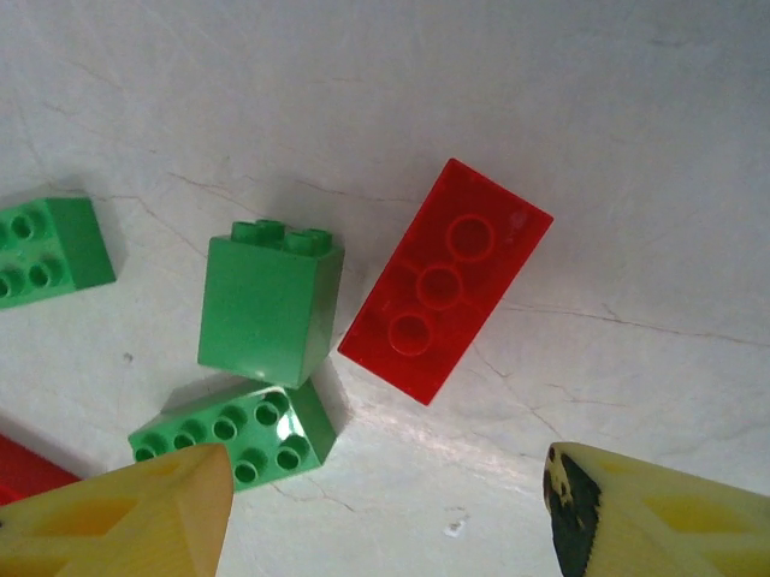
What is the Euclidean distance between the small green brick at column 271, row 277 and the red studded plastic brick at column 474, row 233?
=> 57 mm
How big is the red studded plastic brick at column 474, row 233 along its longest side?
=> 63 mm
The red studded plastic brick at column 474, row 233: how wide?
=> 31 mm
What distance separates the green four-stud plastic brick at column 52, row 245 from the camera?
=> 154 mm
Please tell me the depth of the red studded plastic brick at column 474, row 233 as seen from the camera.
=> 128 mm
